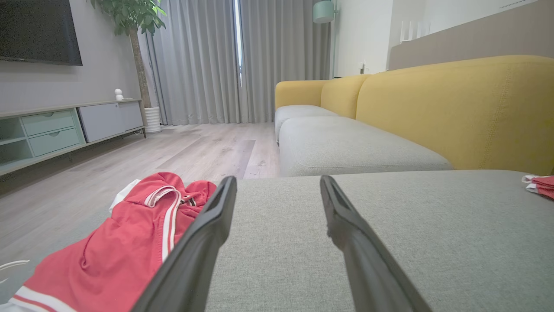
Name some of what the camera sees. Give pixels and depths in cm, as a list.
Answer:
- garment (120,243): 24.4 cm

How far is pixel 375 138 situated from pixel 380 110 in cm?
54.4

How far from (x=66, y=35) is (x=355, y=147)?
9.156 feet

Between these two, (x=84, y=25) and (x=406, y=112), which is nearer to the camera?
(x=406, y=112)

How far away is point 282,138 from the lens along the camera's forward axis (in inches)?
51.06

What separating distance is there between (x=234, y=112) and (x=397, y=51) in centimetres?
270.3

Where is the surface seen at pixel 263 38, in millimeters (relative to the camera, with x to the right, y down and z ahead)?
(-214, -2047, 3377)

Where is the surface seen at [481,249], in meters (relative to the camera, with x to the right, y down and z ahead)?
(0.256, 0.106, 0.252)

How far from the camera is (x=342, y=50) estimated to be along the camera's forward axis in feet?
9.453

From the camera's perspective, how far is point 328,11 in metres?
2.790

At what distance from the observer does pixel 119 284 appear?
21.8 cm

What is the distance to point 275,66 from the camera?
11.542 feet

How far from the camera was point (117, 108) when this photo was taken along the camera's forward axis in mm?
2227

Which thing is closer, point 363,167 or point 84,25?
point 363,167

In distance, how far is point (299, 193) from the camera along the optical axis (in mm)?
407

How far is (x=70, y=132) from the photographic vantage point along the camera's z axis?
1.692m

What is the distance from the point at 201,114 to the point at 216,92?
46.8 cm

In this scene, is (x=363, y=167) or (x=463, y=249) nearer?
(x=463, y=249)
